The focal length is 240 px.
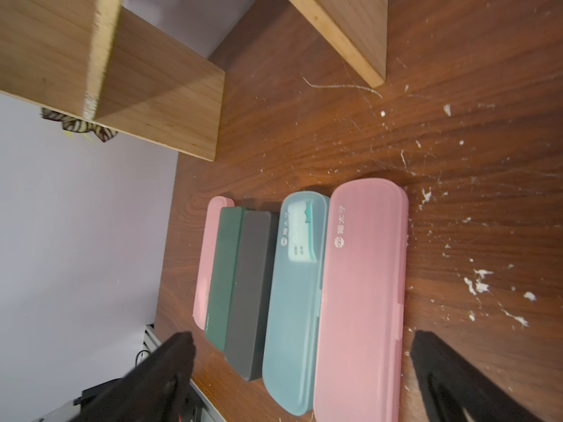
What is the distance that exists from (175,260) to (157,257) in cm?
15.2

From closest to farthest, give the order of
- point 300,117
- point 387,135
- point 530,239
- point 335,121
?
point 530,239, point 387,135, point 335,121, point 300,117

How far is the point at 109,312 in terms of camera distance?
67.0 cm

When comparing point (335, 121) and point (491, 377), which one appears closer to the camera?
point (491, 377)

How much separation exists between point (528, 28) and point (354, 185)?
0.156m

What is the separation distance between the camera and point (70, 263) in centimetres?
61.9

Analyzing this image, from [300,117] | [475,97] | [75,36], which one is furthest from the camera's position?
[75,36]

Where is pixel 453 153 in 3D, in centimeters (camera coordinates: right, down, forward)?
(13.6, -4.2, 18.0)

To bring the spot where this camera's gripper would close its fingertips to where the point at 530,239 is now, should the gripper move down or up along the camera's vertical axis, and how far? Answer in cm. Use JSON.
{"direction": "up", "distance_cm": 3.5}

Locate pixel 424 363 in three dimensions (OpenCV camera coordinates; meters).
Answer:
(0.052, 0.052, 0.083)

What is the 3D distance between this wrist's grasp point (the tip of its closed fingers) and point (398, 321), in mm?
121

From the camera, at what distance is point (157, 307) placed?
684 mm

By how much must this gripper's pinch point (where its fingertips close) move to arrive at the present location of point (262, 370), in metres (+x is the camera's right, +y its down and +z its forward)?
(-0.033, 0.132, 0.198)

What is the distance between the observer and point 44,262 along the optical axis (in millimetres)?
592

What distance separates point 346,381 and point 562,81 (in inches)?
10.01

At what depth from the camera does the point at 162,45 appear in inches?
18.74

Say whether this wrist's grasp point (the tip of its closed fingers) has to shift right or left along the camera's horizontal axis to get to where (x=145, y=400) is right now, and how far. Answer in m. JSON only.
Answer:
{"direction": "left", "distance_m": 0.049}

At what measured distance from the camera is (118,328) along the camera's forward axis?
26.85 inches

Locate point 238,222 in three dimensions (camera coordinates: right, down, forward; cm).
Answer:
(-6.3, 1.6, 36.4)

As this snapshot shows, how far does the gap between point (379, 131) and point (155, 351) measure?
0.239 m

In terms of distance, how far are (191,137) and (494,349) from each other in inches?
21.15

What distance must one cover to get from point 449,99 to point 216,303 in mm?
378

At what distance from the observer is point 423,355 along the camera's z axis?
84 millimetres

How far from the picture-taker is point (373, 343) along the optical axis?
188mm

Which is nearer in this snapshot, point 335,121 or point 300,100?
point 335,121

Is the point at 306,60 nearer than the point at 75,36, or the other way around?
the point at 306,60

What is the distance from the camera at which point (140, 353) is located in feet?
2.347
